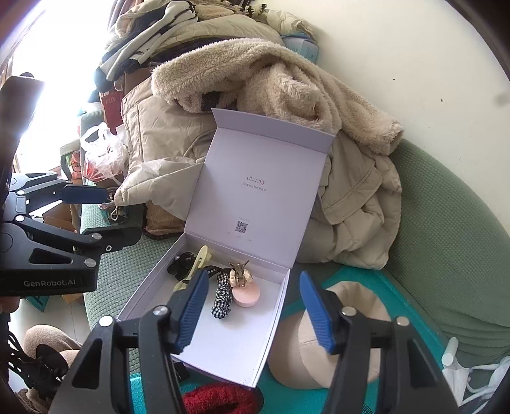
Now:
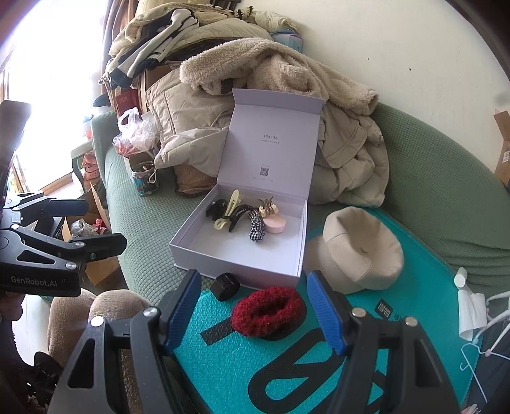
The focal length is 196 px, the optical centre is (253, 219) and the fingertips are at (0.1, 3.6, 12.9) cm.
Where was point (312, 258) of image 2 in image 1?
[281, 348]
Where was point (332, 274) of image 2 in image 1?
[299, 374]
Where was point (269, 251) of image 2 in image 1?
[234, 330]
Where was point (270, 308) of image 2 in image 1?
[218, 410]
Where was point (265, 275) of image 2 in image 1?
[217, 377]
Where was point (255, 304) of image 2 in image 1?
[200, 407]
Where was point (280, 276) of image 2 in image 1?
[233, 383]
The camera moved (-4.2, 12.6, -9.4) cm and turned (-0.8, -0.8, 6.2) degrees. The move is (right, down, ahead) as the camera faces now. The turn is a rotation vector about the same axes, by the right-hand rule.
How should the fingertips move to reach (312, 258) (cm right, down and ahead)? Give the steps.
Same point in image 1: (281, 348)
Lens distortion: too large to triangulate
Depth by eye ≈ 35.2 cm
Right of the camera ≈ 11.0 cm
Down from the camera ≈ 7.3 cm
Offset = (right, down, depth) − fingertips = (11.0, 7.3, 35.2) − (0.1, 3.6, 12.9) = (10.9, 3.7, 22.3) cm
Is that point where the fingertips would close? no
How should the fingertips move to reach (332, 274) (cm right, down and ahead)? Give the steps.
Same point in image 1: (299, 374)
Lens distortion: too large to triangulate
Depth by eye ≈ 31.9 cm
Right of the camera ≈ 14.1 cm
Down from the camera ≈ 9.7 cm
Offset = (right, down, depth) − fingertips = (14.1, 9.7, 31.9) − (0.1, 3.6, 12.9) = (14.0, 6.1, 19.0) cm
Is that point where the fingertips would close? no
